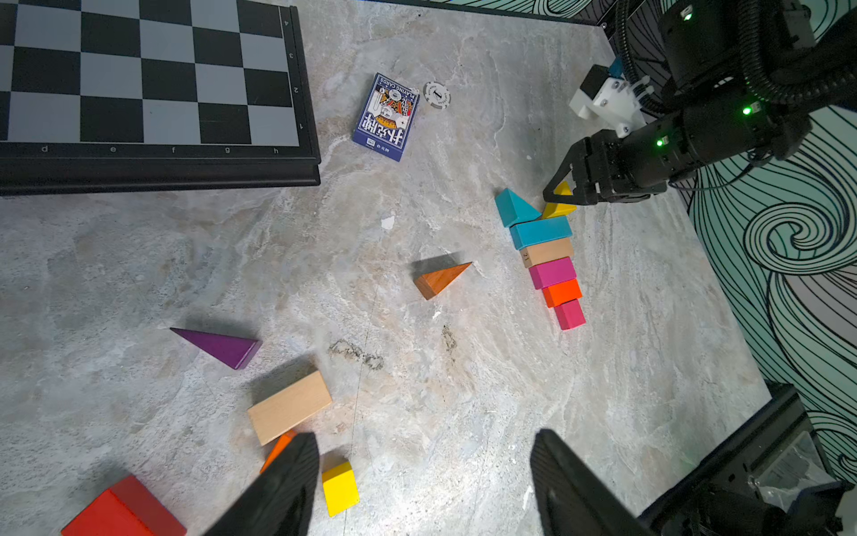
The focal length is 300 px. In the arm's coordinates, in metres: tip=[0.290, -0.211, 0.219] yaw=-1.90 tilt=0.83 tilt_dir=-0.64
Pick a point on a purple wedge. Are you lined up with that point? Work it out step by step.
Purple wedge: pixel (218, 345)
Going straight down, the gripper lands at: (352, 398)
Gap right in the picture ≈ -0.110 m
Gap up in the picture ≈ 0.040 m
Picture right, in the arm's axes = (cos(yaw), sin(yaw)) = (cos(-1.90), sin(-1.90)) = (-0.323, -0.946)
Picture up, in the arm's axes = (-sin(yaw), cos(yaw)) = (0.946, -0.323)
Move = gap right · picture right + gap up · picture up = -0.110 · (-0.323, -0.946) + 0.040 · (0.946, -0.323) = (0.073, 0.091) m
New position = tip + move = (0.290, -0.211) + (0.073, 0.091) = (0.363, -0.120) m
Distance to move = √(0.073² + 0.091²) = 0.117 m
Lined up (within 0.02 m)? 0.117 ≥ 0.02, so no
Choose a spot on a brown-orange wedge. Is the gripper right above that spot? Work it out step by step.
Brown-orange wedge: pixel (441, 278)
Going straight down, the gripper lands at: (352, 398)
Gap right in the picture ≈ 0.080 m
Gap up in the picture ≈ 0.109 m
Picture right, in the arm's axes = (cos(yaw), sin(yaw)) = (cos(-1.90), sin(-1.90)) = (-0.323, -0.946)
Picture up, in the arm's axes = (-sin(yaw), cos(yaw)) = (0.946, -0.323)
Move = gap right · picture right + gap up · picture up = 0.080 · (-0.323, -0.946) + 0.109 · (0.946, -0.323) = (0.077, -0.111) m
New position = tip + move = (0.290, -0.211) + (0.077, -0.111) = (0.367, -0.322) m
Distance to move = √(0.077² + (-0.111)²) = 0.135 m
Lined up (within 0.02 m)? 0.135 ≥ 0.02, so no
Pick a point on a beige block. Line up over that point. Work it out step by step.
Beige block: pixel (289, 405)
Going straight down, the gripper lands at: (352, 398)
Gap right in the picture ≈ -0.053 m
Gap up in the picture ≈ -0.003 m
Picture right, in the arm's axes = (cos(yaw), sin(yaw)) = (cos(-1.90), sin(-1.90)) = (-0.323, -0.946)
Picture up, in the arm's axes = (-sin(yaw), cos(yaw)) = (0.946, -0.323)
Move = gap right · picture right + gap up · picture up = -0.053 · (-0.323, -0.946) + (-0.003) · (0.946, -0.323) = (0.014, 0.051) m
New position = tip + move = (0.290, -0.211) + (0.014, 0.051) = (0.304, -0.160) m
Distance to move = √(0.014² + 0.051²) = 0.053 m
Lined up before moving (within 0.02 m)? 0.053 ≥ 0.02, so no
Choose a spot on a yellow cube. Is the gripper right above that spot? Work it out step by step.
Yellow cube: pixel (339, 487)
Going straight down, the gripper lands at: (352, 398)
Gap right in the picture ≈ -0.008 m
Gap up in the picture ≈ -0.062 m
Picture right, in the arm's axes = (cos(yaw), sin(yaw)) = (cos(-1.90), sin(-1.90)) = (-0.323, -0.946)
Picture up, in the arm's axes = (-sin(yaw), cos(yaw)) = (0.946, -0.323)
Move = gap right · picture right + gap up · picture up = -0.008 · (-0.323, -0.946) + (-0.062) · (0.946, -0.323) = (-0.056, 0.028) m
New position = tip + move = (0.290, -0.211) + (-0.056, 0.028) = (0.234, -0.183) m
Distance to move = √((-0.056)² + 0.028²) = 0.063 m
Lined up (within 0.02 m)? 0.063 ≥ 0.02, so no
